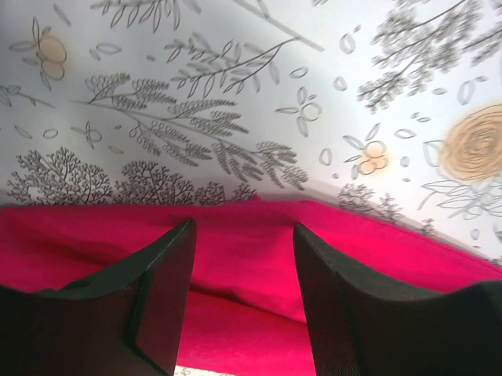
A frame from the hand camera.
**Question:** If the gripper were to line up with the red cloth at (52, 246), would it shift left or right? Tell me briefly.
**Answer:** The red cloth? left.

